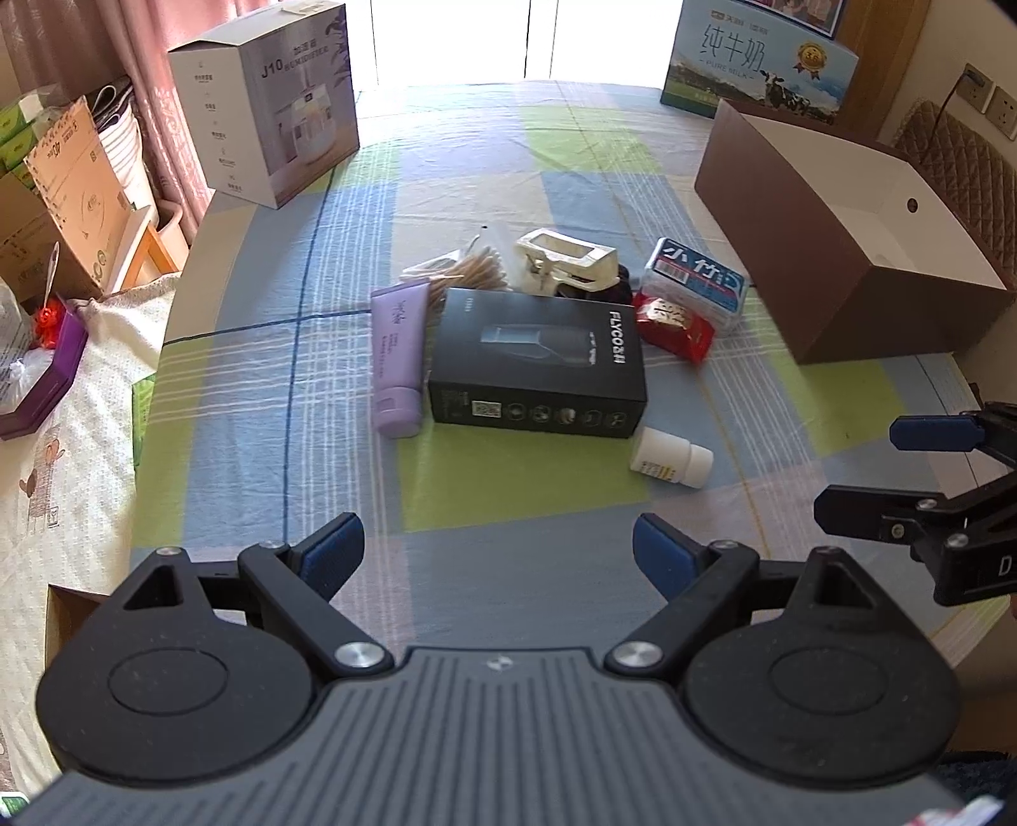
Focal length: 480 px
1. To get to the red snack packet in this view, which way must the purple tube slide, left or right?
Right.
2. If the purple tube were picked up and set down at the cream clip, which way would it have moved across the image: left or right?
Right.
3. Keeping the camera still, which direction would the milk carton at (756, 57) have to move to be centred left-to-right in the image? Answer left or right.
Left.
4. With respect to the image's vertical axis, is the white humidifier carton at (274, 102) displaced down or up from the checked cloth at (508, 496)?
Up.
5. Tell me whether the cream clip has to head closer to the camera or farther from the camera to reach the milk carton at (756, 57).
Farther.
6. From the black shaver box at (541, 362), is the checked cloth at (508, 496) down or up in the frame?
Down.
